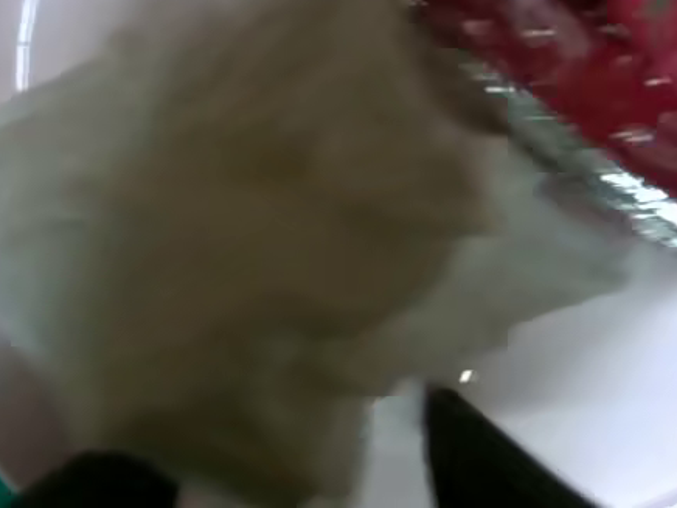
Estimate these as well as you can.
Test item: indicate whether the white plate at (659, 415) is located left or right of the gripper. Right.
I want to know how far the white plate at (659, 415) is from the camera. That's 9.7 cm.
